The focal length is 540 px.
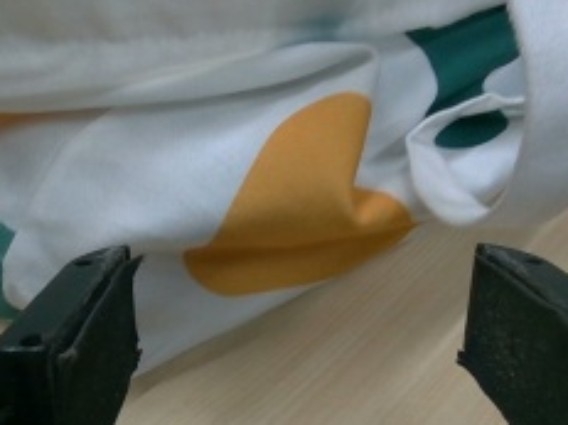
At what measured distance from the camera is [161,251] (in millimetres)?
169

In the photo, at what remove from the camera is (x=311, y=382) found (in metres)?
0.204

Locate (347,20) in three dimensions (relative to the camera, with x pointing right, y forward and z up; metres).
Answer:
(0.021, 0.183, 0.064)

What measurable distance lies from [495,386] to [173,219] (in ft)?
0.328

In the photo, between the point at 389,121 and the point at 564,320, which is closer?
the point at 564,320

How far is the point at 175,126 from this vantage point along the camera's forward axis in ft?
0.541

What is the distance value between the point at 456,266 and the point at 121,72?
0.176m

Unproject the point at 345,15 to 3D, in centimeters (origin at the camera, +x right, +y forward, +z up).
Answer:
(2.0, 18.2, 6.5)

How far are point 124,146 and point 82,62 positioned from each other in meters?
0.027

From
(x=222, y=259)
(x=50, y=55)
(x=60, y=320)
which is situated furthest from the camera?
(x=222, y=259)

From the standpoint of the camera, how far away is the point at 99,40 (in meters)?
0.151

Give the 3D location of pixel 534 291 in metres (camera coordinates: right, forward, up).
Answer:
(0.039, 0.084, -0.012)

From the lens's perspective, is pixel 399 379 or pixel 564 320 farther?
pixel 399 379

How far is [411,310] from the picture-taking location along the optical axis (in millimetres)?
234

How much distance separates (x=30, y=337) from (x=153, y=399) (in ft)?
0.442

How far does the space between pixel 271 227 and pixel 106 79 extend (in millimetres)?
65

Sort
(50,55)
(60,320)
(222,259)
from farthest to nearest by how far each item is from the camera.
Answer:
(222,259), (50,55), (60,320)

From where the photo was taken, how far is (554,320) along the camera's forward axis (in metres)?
0.078

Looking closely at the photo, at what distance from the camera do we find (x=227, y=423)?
0.188m

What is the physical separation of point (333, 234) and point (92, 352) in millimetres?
104

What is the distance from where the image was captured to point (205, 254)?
179 millimetres

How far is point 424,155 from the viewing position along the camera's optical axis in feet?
0.649

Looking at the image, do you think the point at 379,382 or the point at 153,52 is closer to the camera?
the point at 153,52
